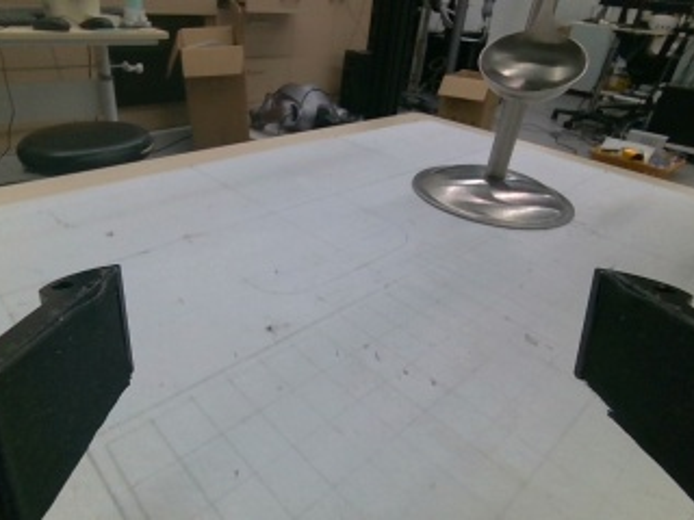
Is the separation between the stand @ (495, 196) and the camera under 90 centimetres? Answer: Yep.
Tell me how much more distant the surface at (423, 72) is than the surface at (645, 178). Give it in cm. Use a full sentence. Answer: The surface at (423, 72) sits deeper in the scene than the surface at (645, 178), by 320.6 centimetres.
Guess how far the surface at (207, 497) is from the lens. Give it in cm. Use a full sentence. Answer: Looking through the camera, the surface at (207, 497) is about 16.8 centimetres away.
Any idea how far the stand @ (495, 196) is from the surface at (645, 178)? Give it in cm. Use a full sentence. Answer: As the crow flies, the stand @ (495, 196) to the surface at (645, 178) is 29.1 centimetres.
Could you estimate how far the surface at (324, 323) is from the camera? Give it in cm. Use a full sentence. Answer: In camera coordinates, the surface at (324, 323) has a depth of 26.4 centimetres.
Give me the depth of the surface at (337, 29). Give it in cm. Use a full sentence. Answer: From the viewpoint of this photo, the surface at (337, 29) is 314.5 centimetres away.
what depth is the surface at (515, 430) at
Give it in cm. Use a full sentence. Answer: The surface at (515, 430) has a depth from the camera of 21.6 centimetres.
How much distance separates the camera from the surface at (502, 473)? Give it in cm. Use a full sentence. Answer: From the lens, the surface at (502, 473) is about 19.5 centimetres away.
